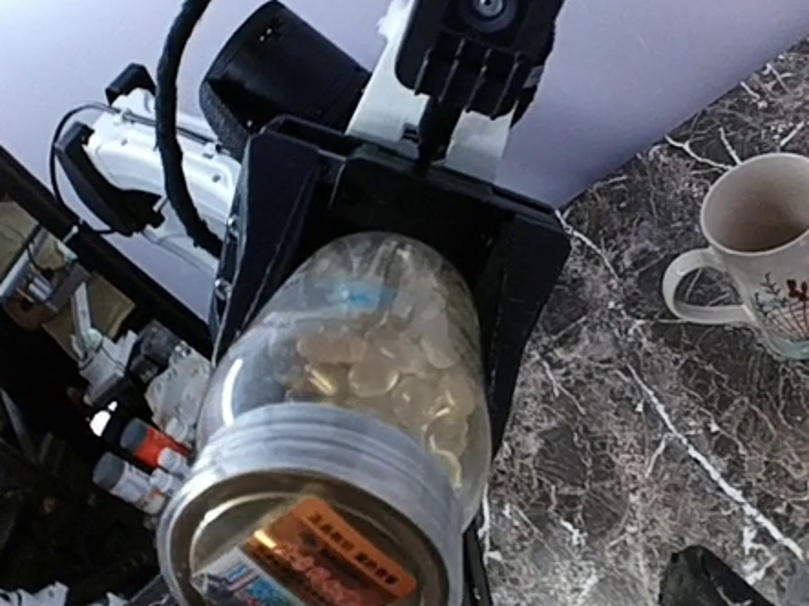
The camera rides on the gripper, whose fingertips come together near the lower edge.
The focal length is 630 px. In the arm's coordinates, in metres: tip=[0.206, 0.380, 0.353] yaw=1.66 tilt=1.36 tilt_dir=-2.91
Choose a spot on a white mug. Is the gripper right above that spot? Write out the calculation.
White mug: pixel (766, 214)
Spot straight below the gripper: (445, 586)
Error right in the picture: about 0.114 m
Error up in the picture: about 0.296 m
Picture right, in the arm's axes = (cos(yaw), sin(yaw)) = (cos(1.66), sin(1.66)) = (-0.089, 0.996)
Picture up, in the arm's axes = (-sin(yaw), cos(yaw)) = (-0.996, -0.089)
Move = error right * picture right + error up * picture up = 0.114 * (-0.089, 0.996) + 0.296 * (-0.996, -0.089) = (-0.305, 0.087) m
Goal = tip + move = (0.206, 0.380) + (-0.305, 0.087) = (-0.099, 0.467) m
Distance to move = sqrt((-0.305)^2 + 0.087^2) = 0.317 m
Lined up (within 0.02 m)? 0.317 >= 0.02, so no
